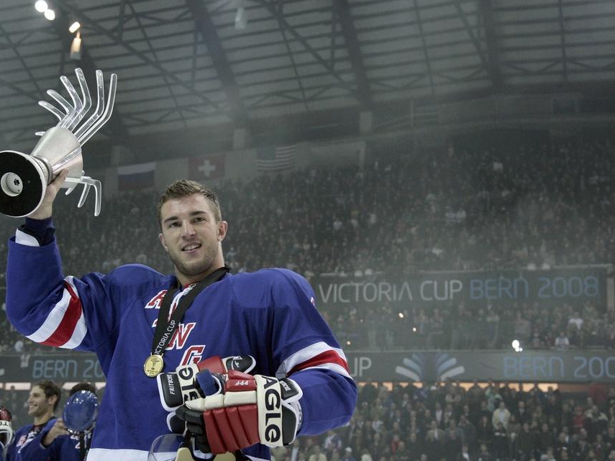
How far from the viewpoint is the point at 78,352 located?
1944cm

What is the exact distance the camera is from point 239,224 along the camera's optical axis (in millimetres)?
23764

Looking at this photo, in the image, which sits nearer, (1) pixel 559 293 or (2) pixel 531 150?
(1) pixel 559 293

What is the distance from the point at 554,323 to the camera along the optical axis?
17219mm

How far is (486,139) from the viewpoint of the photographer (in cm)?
2407

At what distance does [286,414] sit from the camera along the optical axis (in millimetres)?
1736

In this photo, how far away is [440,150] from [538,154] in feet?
9.73

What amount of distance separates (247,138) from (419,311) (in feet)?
34.7

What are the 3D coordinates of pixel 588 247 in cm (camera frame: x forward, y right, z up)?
(1918, 690, -42)

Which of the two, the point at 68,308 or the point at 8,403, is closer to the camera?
the point at 68,308

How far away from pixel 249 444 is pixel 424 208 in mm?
20782

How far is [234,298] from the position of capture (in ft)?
7.06

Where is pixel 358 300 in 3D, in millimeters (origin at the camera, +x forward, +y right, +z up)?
(19793, 1303, -1783)

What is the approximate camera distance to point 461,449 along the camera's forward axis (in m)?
14.5

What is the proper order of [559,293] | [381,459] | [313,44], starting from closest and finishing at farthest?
1. [381,459]
2. [559,293]
3. [313,44]

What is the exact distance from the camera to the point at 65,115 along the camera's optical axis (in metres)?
2.41

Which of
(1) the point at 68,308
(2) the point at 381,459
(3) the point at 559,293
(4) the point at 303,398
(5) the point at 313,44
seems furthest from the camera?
(5) the point at 313,44

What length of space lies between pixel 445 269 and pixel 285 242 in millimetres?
5114

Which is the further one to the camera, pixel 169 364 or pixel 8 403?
pixel 8 403

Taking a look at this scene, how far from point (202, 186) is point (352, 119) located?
24.2m

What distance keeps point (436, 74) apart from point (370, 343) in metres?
9.68

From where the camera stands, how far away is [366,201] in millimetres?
23370

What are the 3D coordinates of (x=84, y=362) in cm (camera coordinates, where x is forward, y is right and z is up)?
(1946, -566, -336)
